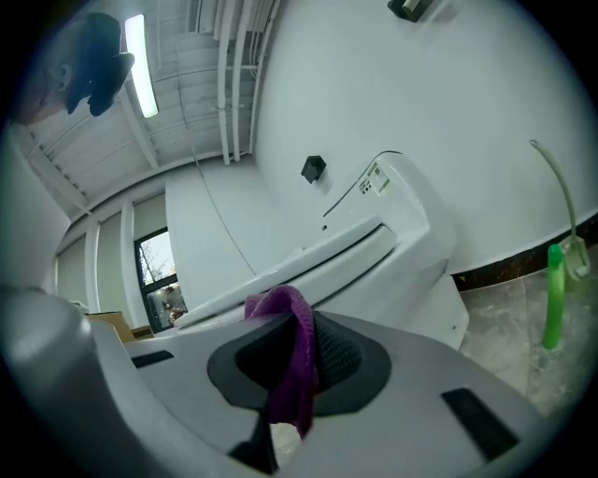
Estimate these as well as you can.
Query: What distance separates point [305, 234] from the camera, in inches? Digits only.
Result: 62.0
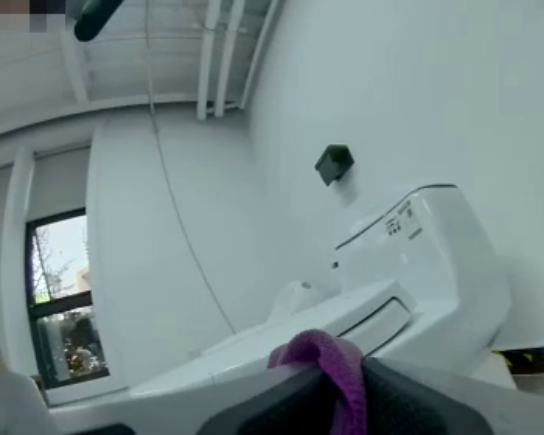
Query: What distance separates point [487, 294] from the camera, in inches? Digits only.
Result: 11.4
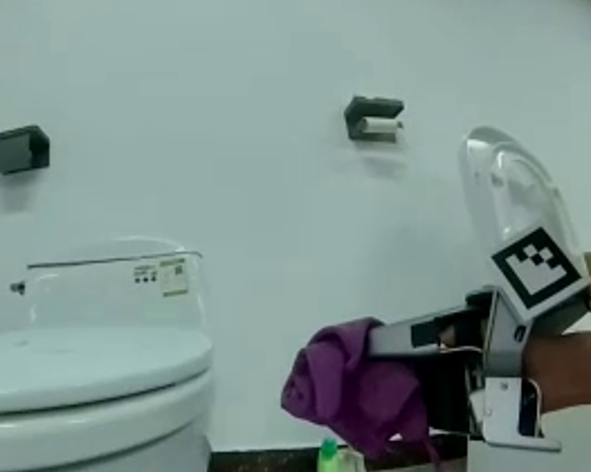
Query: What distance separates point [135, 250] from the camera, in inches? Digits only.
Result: 25.0
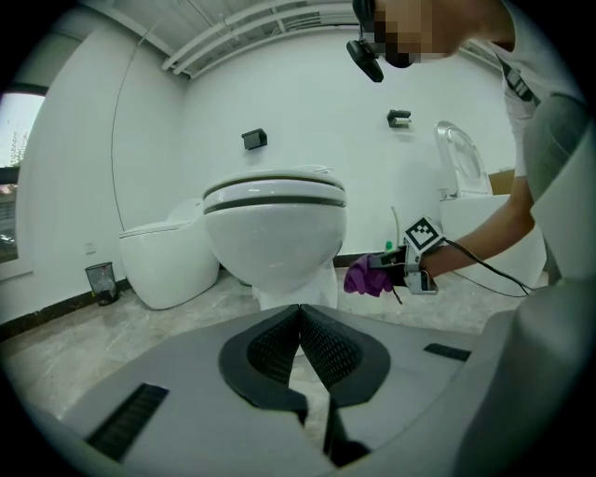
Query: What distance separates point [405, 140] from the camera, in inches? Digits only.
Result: 31.4
